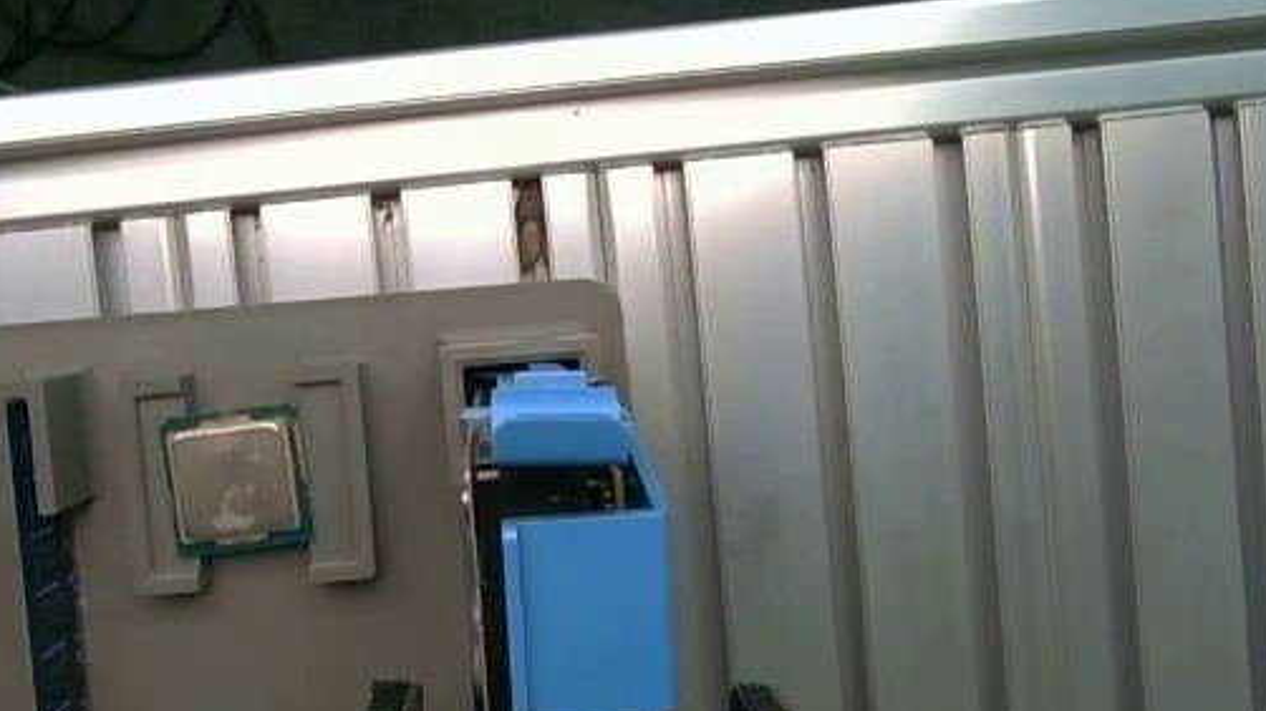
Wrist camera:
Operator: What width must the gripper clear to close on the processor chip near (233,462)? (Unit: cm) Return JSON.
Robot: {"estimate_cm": 3.4}
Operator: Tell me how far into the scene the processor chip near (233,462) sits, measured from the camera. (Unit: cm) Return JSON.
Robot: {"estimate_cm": 26.2}
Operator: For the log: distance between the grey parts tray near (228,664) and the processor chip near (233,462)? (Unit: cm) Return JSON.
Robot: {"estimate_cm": 6.0}
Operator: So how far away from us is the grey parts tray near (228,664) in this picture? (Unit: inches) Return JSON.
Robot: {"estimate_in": 10.9}
